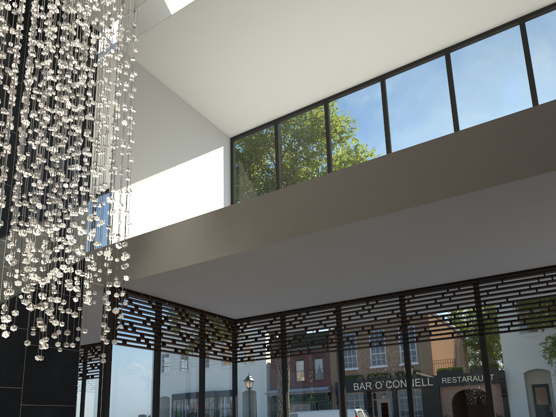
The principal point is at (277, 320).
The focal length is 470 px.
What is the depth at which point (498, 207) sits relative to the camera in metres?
3.55

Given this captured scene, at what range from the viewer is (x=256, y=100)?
6.95m

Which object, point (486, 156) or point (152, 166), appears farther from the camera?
point (152, 166)

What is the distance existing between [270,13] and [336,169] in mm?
2085

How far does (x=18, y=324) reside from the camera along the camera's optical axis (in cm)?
433

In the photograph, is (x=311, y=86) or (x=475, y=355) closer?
(x=475, y=355)

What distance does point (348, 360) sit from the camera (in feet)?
20.0

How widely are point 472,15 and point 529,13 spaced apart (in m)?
0.68

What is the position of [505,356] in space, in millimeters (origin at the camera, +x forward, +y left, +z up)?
(5120, -2491, -388)

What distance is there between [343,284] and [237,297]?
1.36 metres

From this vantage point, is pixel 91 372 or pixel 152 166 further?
pixel 152 166

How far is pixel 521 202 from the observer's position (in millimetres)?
3483

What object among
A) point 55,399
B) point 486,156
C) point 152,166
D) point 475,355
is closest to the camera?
point 486,156

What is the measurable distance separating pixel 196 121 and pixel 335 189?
4.11 m

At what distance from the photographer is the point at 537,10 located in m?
5.54

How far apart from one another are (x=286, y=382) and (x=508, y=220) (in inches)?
143

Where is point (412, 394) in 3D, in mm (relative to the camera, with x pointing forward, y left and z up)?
(5575, -1607, -875)

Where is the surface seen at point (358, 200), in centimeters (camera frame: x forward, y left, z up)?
(376, -65, 97)

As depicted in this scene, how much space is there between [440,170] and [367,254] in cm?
119

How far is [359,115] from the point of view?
662cm

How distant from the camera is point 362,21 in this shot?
222 inches

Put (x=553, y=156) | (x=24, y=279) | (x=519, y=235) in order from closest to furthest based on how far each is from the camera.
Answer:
1. (x=553, y=156)
2. (x=24, y=279)
3. (x=519, y=235)

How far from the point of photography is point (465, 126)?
19.0ft
